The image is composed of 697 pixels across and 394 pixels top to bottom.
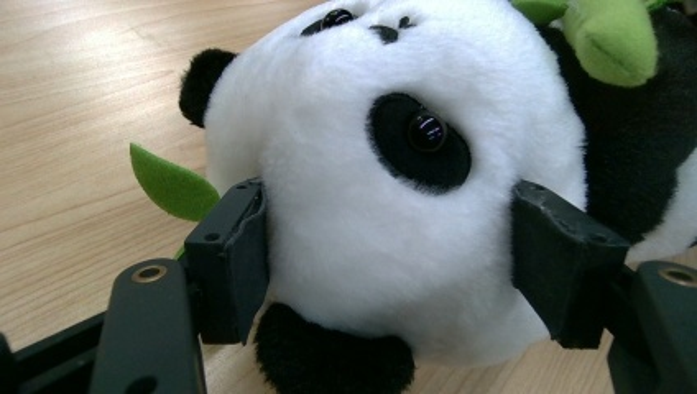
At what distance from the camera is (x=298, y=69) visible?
0.104m

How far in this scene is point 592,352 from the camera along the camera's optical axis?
16.0cm

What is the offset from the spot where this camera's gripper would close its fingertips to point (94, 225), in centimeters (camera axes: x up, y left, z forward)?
(-1.0, 11.3, 3.2)

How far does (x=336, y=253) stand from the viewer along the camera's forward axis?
9.5 centimetres

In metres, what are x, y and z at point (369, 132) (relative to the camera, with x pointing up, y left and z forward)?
(0.017, -0.005, 0.095)

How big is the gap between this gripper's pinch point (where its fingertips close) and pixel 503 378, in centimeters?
9.5

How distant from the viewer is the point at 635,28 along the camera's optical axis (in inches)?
3.77

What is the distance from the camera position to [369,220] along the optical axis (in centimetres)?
8.8

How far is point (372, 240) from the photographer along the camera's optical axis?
89 mm

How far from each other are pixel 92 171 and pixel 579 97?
7.53 inches

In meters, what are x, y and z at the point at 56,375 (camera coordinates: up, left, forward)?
(-0.029, 0.047, 0.057)

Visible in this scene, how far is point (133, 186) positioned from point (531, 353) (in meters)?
0.189

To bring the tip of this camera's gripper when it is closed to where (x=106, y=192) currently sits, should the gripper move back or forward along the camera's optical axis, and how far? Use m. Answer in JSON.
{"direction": "forward", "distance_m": 0.041}

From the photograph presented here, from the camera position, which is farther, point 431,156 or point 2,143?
point 2,143

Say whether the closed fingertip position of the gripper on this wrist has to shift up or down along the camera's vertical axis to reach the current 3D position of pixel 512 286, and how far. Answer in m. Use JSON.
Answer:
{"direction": "down", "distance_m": 0.020}

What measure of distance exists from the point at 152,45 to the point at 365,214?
0.671 feet

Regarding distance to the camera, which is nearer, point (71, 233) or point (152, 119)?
point (71, 233)

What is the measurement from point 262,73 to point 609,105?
104mm

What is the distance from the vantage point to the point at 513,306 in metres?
0.088

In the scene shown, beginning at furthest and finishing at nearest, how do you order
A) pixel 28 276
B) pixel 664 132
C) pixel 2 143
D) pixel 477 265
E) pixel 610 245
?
pixel 2 143
pixel 28 276
pixel 664 132
pixel 477 265
pixel 610 245

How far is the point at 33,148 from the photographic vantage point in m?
0.158

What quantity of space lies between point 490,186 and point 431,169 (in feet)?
0.050

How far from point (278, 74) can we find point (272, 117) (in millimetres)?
14

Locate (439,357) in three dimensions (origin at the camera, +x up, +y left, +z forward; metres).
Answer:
(-0.044, -0.025, 0.099)

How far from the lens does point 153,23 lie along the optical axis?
23.1cm

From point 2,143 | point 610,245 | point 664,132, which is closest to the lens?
point 610,245
